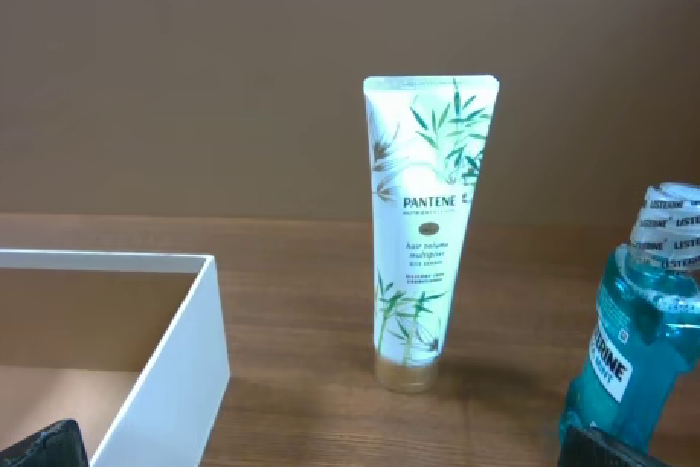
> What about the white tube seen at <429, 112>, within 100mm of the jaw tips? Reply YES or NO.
NO.
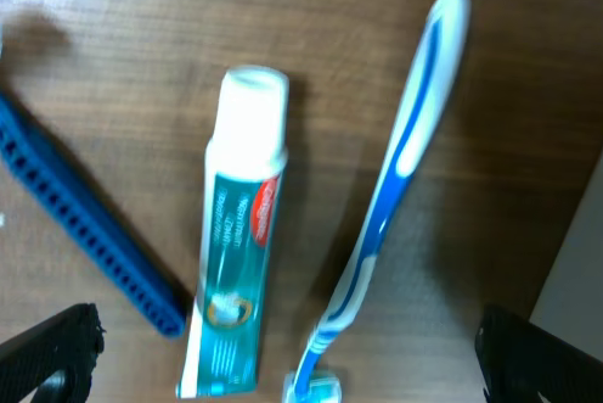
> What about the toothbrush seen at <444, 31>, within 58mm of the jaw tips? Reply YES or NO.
NO.
